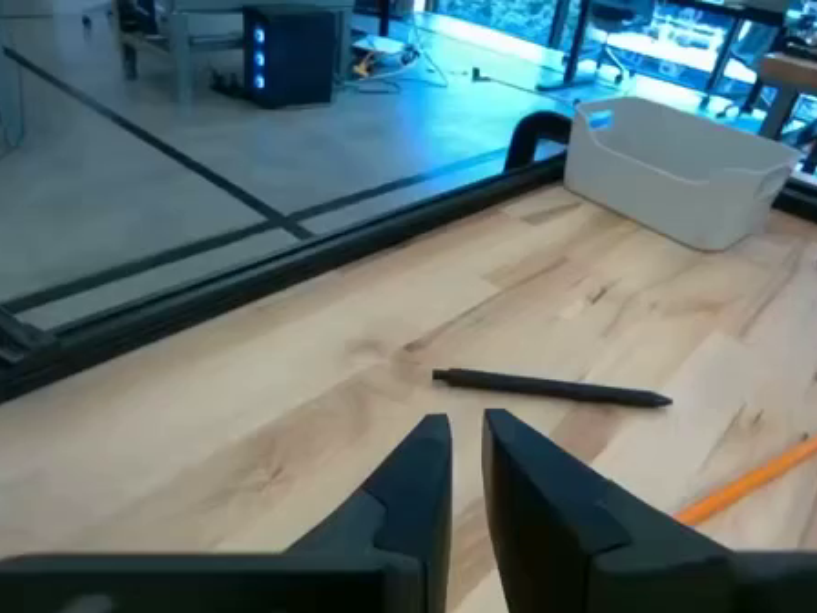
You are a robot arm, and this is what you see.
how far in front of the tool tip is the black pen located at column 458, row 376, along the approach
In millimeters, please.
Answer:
Around 221 millimeters
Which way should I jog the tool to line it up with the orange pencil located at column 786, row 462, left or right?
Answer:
Right
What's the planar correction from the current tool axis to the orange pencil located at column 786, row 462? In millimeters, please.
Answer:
Right: 200 millimeters; down: 124 millimeters
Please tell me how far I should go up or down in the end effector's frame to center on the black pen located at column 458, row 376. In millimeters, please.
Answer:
Down: 87 millimeters
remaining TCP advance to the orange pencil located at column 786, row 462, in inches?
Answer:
Around 7.4 inches
